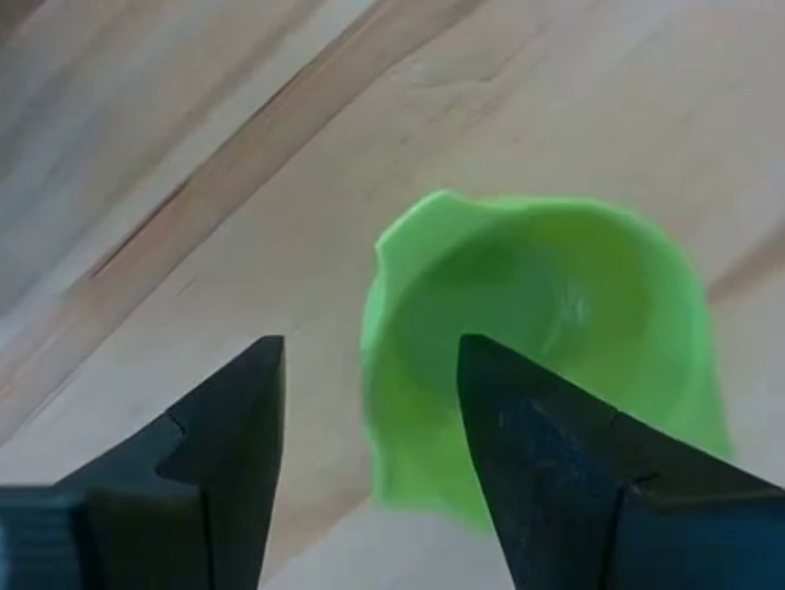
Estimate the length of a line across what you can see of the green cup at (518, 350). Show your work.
Actual size: about 6.5 cm
Edge pixels: (364, 376), (707, 319)
Apparent size = sqrt((707 - 364)^2 + (376 - 319)^2) = 348 px
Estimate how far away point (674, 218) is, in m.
0.141
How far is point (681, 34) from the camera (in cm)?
13.0
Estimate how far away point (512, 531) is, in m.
0.085
